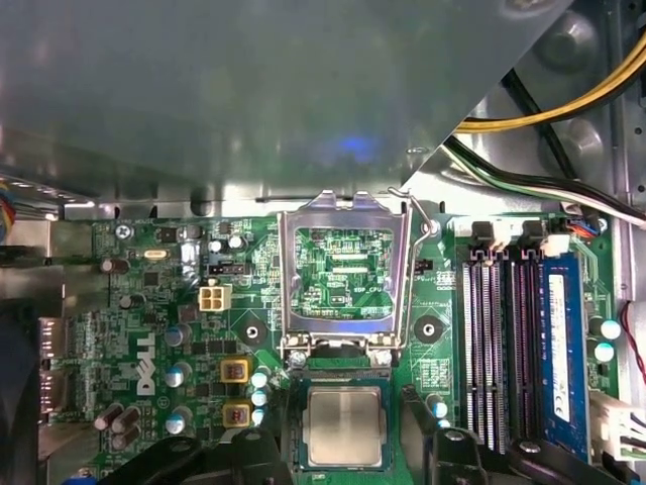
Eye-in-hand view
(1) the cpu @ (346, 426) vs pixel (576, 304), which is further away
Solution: The cpu @ (346, 426).
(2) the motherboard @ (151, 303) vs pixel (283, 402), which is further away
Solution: The motherboard @ (151, 303).
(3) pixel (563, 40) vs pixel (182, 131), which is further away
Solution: Pixel (563, 40).
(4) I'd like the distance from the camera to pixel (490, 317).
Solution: 16.7 cm.
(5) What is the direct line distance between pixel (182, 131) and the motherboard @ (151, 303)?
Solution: 10.6 cm.
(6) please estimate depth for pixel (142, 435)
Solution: 17.0 cm.
